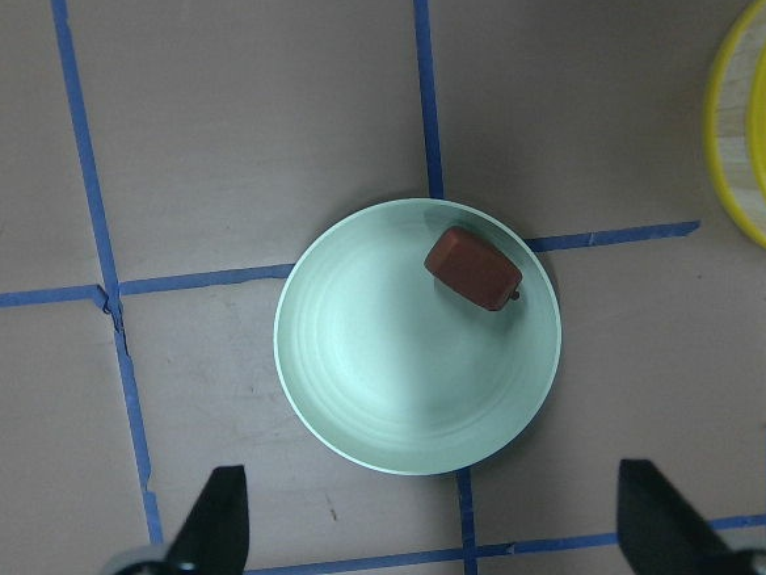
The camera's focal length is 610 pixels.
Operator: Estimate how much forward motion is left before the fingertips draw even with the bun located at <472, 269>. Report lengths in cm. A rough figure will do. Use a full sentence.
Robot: The forward offset of the bun located at <472, 269> from the gripper's fingertips along the gripper's pointing direction is 24 cm.
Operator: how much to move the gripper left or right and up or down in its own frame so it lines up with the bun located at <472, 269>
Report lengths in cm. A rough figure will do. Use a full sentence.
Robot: To line the gripper up with the bun located at <472, 269> in its own frame, it should move 4 cm right and 3 cm up.
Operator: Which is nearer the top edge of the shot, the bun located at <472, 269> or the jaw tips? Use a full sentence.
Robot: The bun located at <472, 269> is nearer the top of the shot than the jaw tips.
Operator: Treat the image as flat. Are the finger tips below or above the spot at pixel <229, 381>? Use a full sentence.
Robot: The finger tips appear below the spot at pixel <229, 381> in the image.
